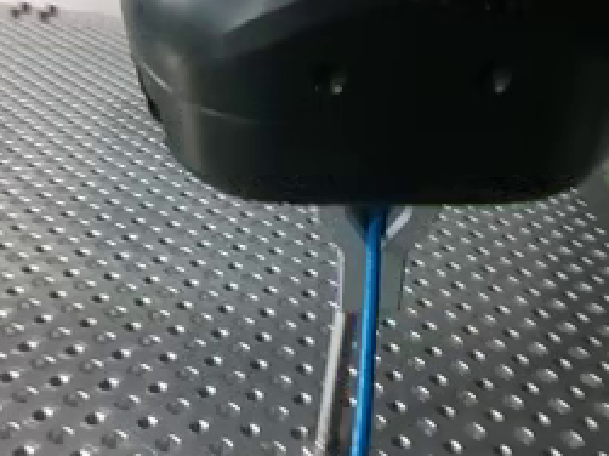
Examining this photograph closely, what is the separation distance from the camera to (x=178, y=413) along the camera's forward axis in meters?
0.29

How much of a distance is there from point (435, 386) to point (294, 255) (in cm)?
12.0

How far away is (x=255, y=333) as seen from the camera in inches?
13.42

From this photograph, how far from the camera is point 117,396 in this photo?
29.6cm

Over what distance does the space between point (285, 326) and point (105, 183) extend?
0.18m

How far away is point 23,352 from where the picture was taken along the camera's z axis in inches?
12.39

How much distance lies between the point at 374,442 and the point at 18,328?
167 millimetres

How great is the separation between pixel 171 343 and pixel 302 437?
78mm

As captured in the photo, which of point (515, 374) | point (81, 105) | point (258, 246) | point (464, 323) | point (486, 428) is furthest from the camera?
point (81, 105)

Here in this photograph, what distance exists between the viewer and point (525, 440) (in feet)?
0.97

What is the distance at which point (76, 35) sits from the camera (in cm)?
75.2

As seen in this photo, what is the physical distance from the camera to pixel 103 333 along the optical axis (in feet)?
1.09

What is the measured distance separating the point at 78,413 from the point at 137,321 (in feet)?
0.21

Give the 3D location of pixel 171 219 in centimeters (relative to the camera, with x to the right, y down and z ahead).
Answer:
(-7.8, -0.5, 43.0)

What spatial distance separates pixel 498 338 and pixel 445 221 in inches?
4.73

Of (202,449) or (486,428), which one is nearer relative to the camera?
(202,449)

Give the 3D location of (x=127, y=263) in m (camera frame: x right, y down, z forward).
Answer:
(-0.092, 0.018, 0.385)

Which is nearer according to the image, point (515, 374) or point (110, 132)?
point (515, 374)

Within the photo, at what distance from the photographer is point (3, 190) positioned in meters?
0.45

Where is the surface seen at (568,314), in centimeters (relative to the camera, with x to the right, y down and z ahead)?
(13.6, 4.4, 37.7)

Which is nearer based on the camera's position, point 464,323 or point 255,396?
point 255,396

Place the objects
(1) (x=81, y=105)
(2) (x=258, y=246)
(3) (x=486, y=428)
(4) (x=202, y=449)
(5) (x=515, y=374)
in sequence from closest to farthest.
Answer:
1. (4) (x=202, y=449)
2. (3) (x=486, y=428)
3. (5) (x=515, y=374)
4. (2) (x=258, y=246)
5. (1) (x=81, y=105)

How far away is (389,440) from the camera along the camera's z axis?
286mm
